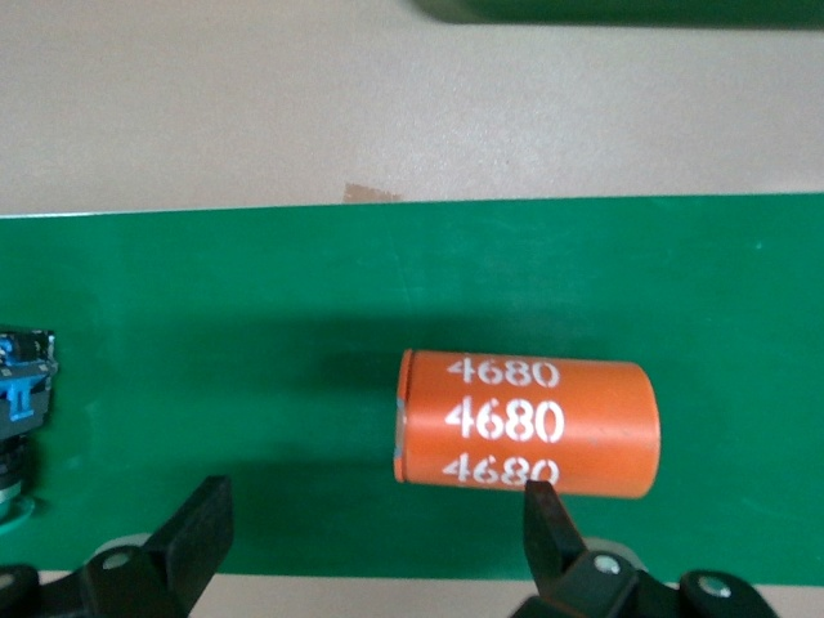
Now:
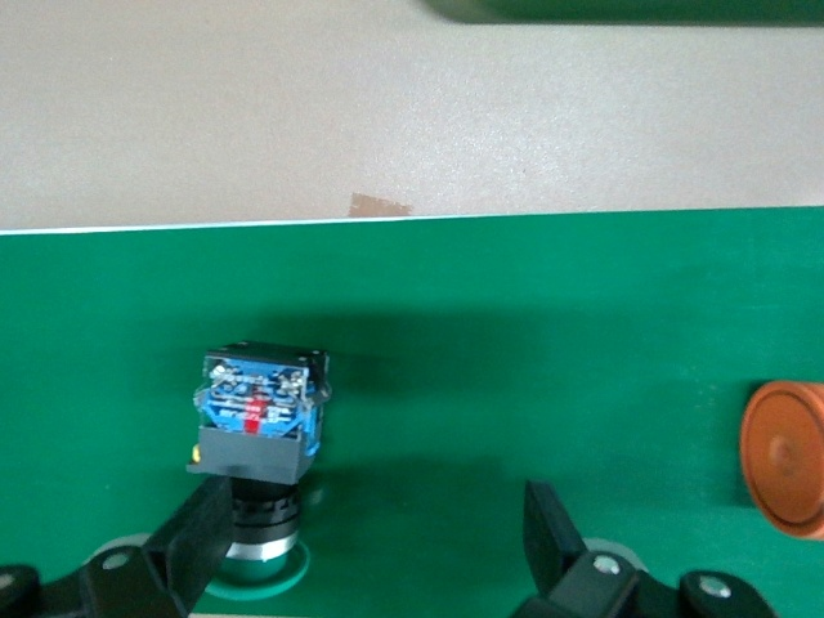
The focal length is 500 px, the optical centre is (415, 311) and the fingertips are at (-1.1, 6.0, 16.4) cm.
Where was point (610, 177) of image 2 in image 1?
[588, 167]
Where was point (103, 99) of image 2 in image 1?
[107, 93]
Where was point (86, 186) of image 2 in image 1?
[91, 175]
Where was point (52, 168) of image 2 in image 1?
[57, 158]
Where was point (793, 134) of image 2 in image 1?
[754, 129]
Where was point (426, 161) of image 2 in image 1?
[416, 153]
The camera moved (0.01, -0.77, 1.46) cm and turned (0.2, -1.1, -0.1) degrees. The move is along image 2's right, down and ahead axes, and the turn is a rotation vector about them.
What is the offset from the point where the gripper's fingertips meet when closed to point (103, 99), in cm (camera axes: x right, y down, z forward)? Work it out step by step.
Match in image 1: (107, 93)
Lens distortion: small
Corrected for the turn = (107, 93) rotated by (-0.2, 1.1, 0.1) degrees = (121, 97)
Disparity in x = 121 - 103 = 18 px
Pixels from centre = 121 - 415 = -294 px
Depth = (focal length * move right - pixels from centre * move ahead) / disparity = (500 * 0.01 - (-294) * 1.46) / 18 = (5 - (-429.24)) / 18 = 434.24 / 18 = 24.1 cm
Right of the camera ~ -15.2 cm
Down from the camera ~ -10.3 cm
Offset = (right, down, depth) - fingertips = (-15.2, -10.3, 24.1) - (-1.1, 6.0, 16.4) = (-14.1, -16.3, 7.7) cm
Would closing now pinch that exact spot? no
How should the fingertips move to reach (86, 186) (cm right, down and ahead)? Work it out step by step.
Match in image 1: (91, 175)
Lens distortion: small
Corrected for the turn = (91, 175) rotated by (-0.2, 1.1, 0.1) degrees = (105, 178)
Disparity in x = 105 - 86 = 19 px
Pixels from centre = 105 - 415 = -310 px
Depth = (focal length * move right - pixels from centre * move ahead) / disparity = (500 * 0.01 - (-310) * 1.46) / 19 = (5 - (-452.6)) / 19 = 457.6 / 19 = 24.1 cm
Right of the camera ~ -16.0 cm
Down from the camera ~ -6.1 cm
Offset = (right, down, depth) - fingertips = (-16.0, -6.1, 24.1) - (-1.1, 6.0, 16.4) = (-14.9, -12.1, 7.7) cm
Would closing now pinch that exact spot? no
